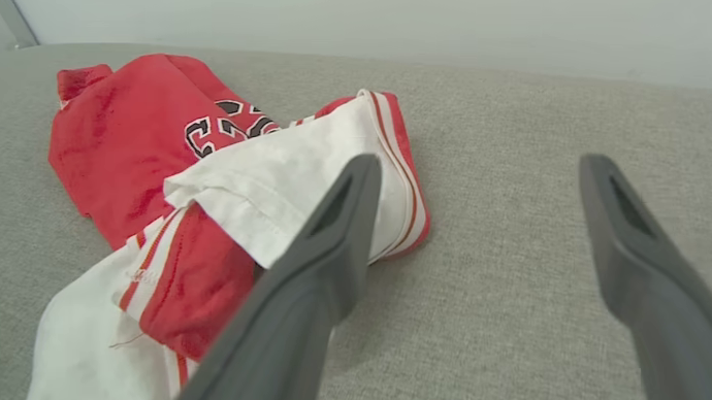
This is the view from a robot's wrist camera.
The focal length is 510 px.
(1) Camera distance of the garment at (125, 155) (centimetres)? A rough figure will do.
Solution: 38 centimetres
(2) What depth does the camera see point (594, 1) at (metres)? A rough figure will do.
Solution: 0.51 metres
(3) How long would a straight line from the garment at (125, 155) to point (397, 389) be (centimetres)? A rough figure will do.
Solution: 26 centimetres
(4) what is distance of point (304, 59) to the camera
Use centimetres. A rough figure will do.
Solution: 51 centimetres
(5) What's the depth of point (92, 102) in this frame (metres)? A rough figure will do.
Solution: 0.43 metres
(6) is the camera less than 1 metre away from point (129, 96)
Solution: yes
